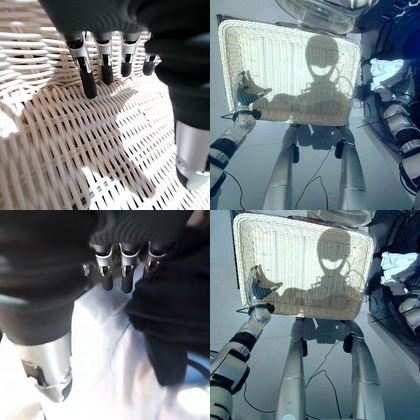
How far back from the lens is the point at <188, 313>? 0.133m
How far off is the point at <38, 222> from whoever took this picture? 0.042m
Which has the larger distance to the camera, the point at <77, 292> or the point at <179, 267>? the point at <179, 267>
